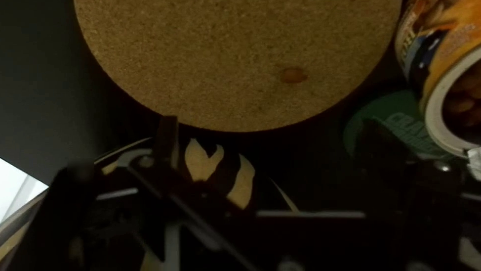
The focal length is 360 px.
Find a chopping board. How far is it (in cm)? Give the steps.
Pixel: (234, 9)
Opposite edges: (79, 23), (395, 23)
Size in pixels = 395 - 79 = 316 px
Real size: about 17.8 cm
Distance from the camera = focal length * real size / size in pixels = 360 * 17.8 / 316 = 20.3 cm
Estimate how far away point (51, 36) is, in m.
0.24
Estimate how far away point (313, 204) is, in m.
0.34
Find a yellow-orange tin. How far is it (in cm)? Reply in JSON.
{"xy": [461, 23], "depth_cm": 15.0}
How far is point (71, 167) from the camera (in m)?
0.11
